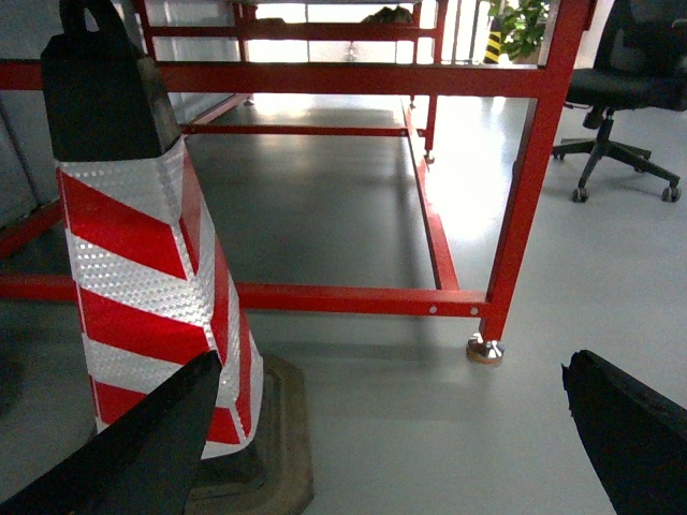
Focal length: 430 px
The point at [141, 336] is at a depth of 50.0 cm.
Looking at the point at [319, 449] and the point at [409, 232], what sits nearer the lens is the point at [319, 449].
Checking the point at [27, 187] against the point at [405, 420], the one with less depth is the point at [405, 420].
